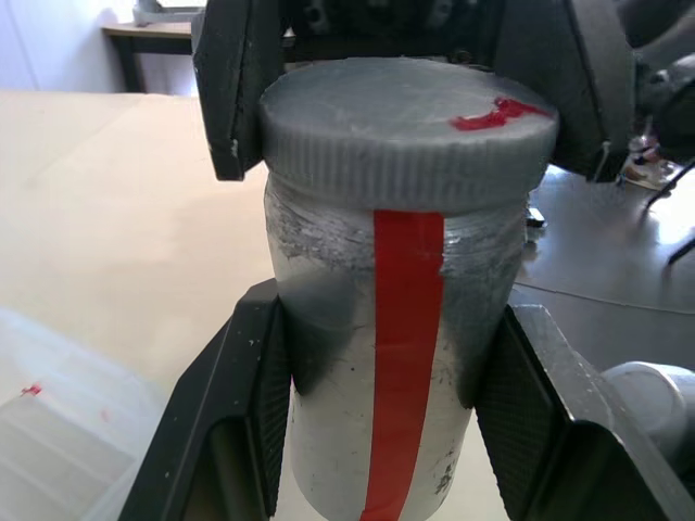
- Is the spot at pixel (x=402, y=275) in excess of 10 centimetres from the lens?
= nope
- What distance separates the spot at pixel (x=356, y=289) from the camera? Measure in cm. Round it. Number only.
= 6
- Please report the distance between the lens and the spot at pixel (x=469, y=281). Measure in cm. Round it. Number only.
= 6
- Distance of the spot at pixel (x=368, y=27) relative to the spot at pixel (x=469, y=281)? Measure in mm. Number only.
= 82
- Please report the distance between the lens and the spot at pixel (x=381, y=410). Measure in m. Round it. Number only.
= 0.07
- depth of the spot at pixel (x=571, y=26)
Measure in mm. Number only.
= 63
